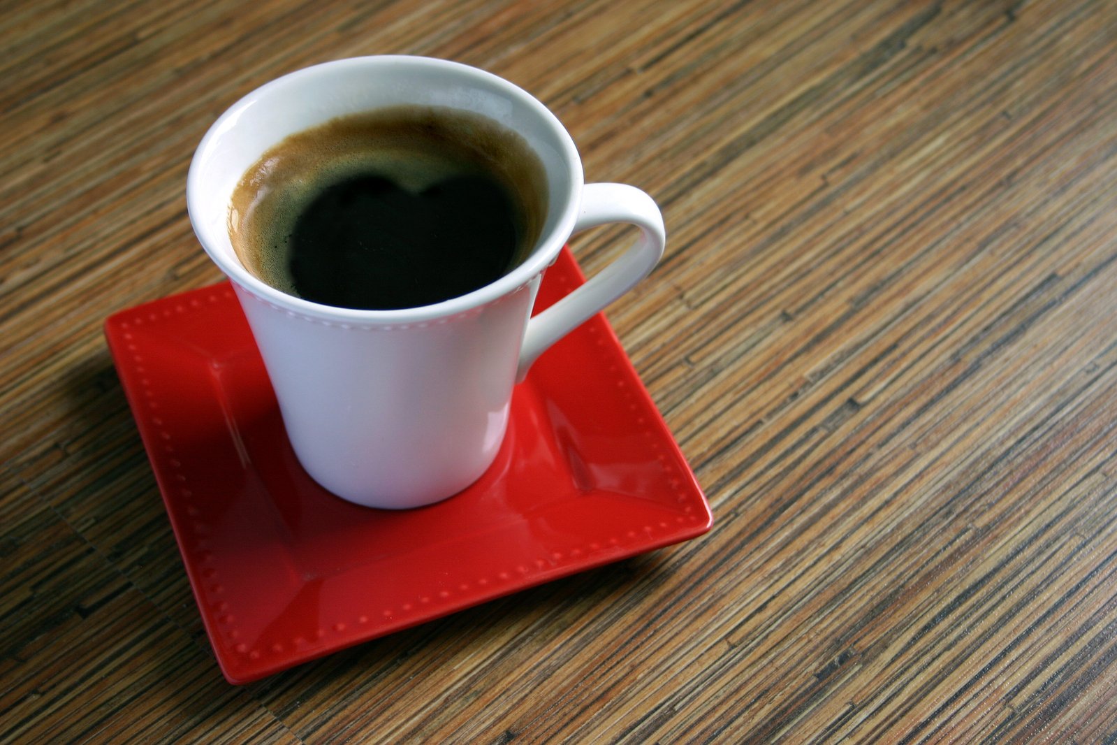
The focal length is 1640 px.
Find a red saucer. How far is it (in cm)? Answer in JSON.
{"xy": [373, 558], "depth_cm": 38.6}
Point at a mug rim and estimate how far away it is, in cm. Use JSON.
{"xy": [415, 313], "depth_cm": 33.3}
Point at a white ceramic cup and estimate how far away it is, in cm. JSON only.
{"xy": [428, 354], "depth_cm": 34.8}
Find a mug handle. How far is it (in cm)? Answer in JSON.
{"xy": [608, 277], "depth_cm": 38.2}
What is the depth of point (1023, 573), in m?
0.41
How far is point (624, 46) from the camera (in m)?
0.52
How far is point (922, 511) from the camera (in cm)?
41.4
